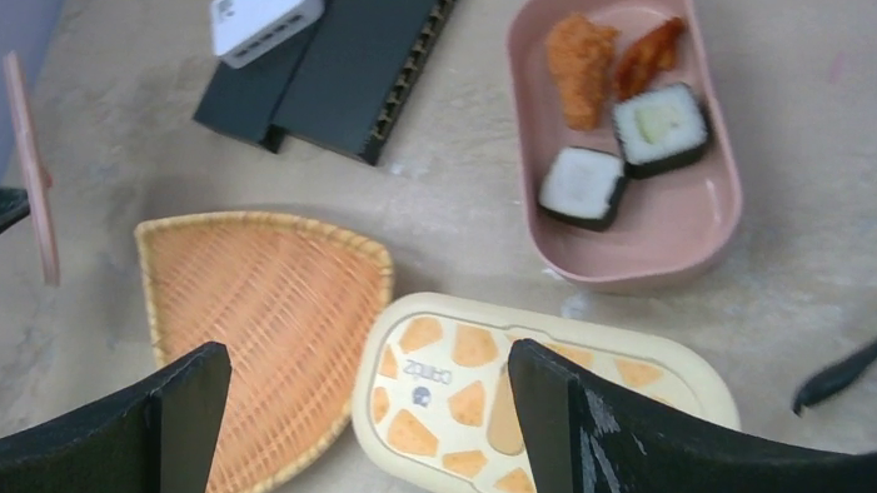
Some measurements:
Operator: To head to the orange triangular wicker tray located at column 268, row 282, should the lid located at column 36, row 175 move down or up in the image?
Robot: down
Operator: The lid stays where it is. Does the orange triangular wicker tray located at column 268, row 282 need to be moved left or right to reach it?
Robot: left
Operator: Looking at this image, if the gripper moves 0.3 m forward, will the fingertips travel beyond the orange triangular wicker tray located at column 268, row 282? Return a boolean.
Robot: true
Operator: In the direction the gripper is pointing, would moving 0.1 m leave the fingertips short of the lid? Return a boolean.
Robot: true
